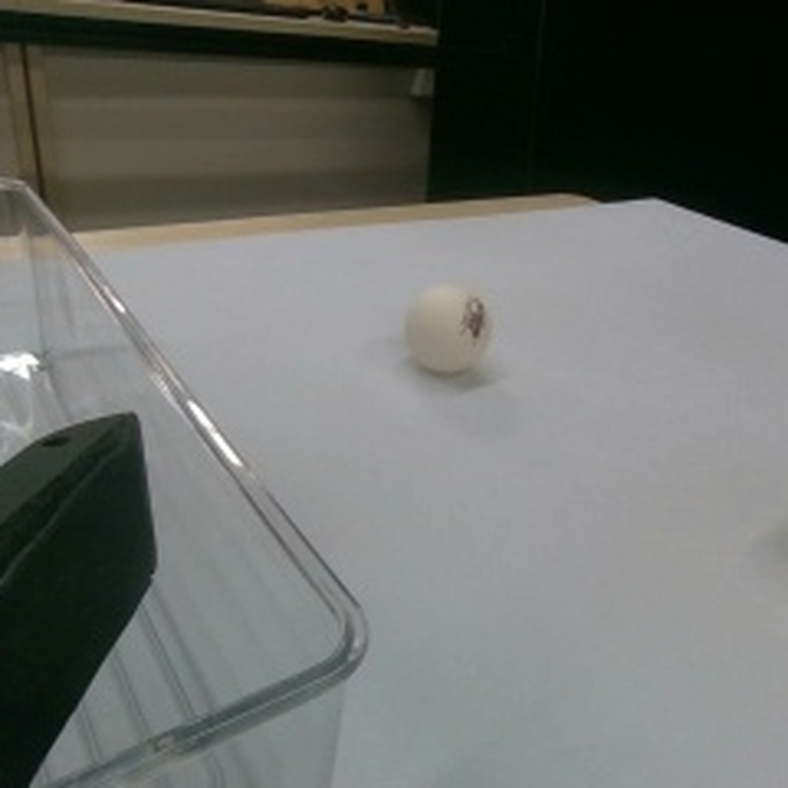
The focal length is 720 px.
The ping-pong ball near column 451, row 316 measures 3.7 cm across.
